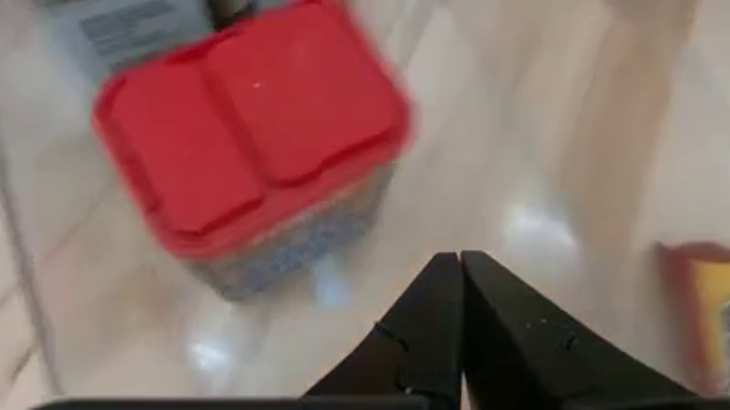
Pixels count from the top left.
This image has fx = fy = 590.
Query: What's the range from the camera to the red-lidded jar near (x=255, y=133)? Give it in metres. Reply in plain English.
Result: In this image, the depth of the red-lidded jar near (x=255, y=133) is roughly 0.127 metres.
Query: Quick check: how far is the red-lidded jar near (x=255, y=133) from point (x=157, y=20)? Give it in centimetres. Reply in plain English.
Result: The red-lidded jar near (x=255, y=133) and point (x=157, y=20) are 6.3 centimetres apart.
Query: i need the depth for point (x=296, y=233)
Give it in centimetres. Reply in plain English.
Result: The camera is separated from point (x=296, y=233) by 14.6 centimetres.
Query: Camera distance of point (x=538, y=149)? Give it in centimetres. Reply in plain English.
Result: The camera sees point (x=538, y=149) at a depth of 22.9 centimetres.
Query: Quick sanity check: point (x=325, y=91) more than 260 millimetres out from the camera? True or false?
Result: false
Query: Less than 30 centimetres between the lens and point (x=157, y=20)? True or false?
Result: true
